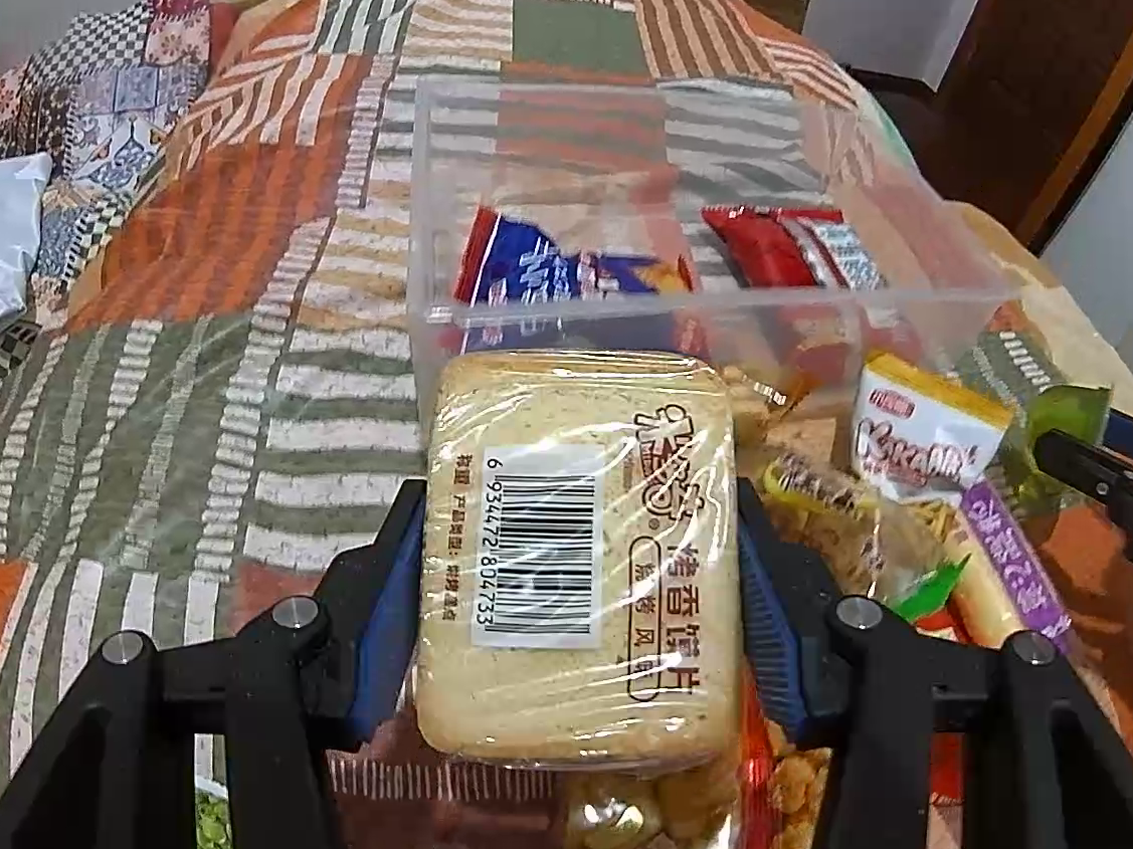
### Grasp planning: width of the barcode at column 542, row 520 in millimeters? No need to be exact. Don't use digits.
nineteen millimetres

